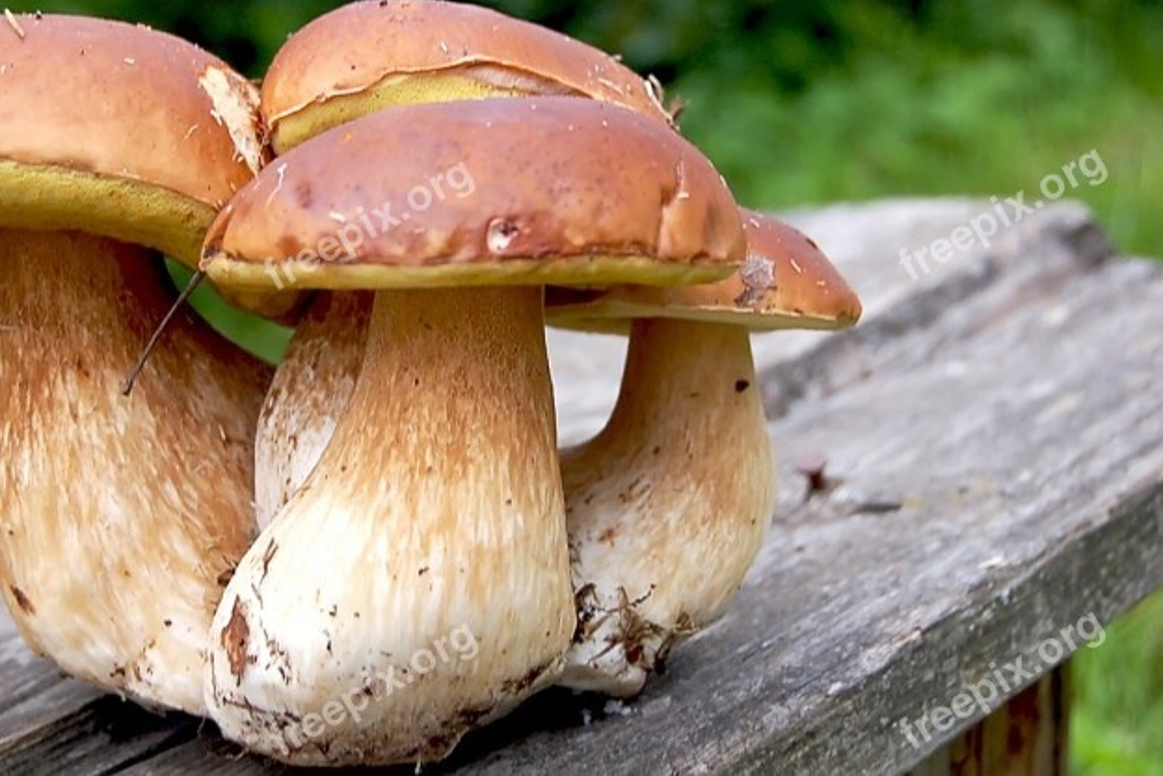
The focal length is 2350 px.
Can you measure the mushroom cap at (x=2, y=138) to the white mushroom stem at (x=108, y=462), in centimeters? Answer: 9.2 cm
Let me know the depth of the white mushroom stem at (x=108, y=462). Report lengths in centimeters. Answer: 51.9 cm
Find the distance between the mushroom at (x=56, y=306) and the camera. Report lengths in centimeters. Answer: 52.7 cm
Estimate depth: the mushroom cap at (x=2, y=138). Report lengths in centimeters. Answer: 45.7 cm
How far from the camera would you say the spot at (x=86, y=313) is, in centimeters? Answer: 52.8 cm
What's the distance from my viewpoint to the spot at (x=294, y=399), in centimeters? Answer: 52.3 cm
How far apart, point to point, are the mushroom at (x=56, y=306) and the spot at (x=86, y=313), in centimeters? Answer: 0.7 cm
